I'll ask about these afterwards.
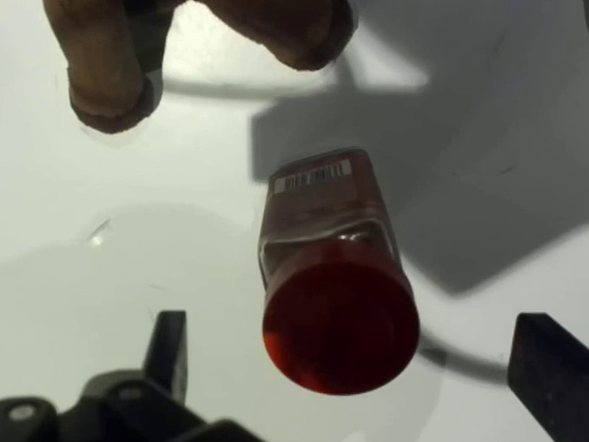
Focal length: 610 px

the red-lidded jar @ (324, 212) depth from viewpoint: 19.3 cm
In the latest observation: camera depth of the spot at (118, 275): 28.5 cm
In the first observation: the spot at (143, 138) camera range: 25.8 cm
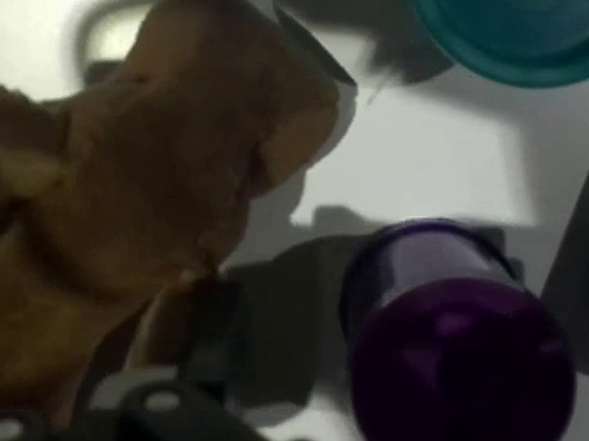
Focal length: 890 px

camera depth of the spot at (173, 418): 11.3 cm
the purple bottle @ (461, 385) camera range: 17.3 cm
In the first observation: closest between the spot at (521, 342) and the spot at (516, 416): the spot at (521, 342)
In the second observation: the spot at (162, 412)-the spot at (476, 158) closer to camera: the spot at (162, 412)
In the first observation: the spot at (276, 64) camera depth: 24.5 cm
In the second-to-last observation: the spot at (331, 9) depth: 21.2 cm
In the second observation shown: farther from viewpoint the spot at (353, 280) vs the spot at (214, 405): the spot at (353, 280)
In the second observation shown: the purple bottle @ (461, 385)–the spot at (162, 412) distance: 7.8 cm
